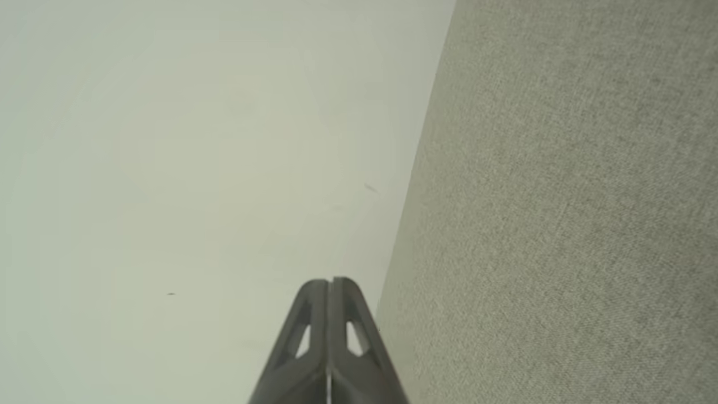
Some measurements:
| real distance the spot at pixel (658, 155) to the wall at (8, 184) (cm) | 59 |
| camera depth of the wall at (8, 184) (cm) | 52 |
| viewer distance to the spot at pixel (589, 227) (cm) | 20 |
| the spot at pixel (658, 155) distance to camera (cm) | 17 |
| the spot at pixel (589, 227) distance from the spot at pixel (269, 50) (cm) | 41 |
| viewer distance to the spot at pixel (70, 71) (cm) | 50 |
| camera depth of the spot at pixel (674, 137) (cm) | 17 |
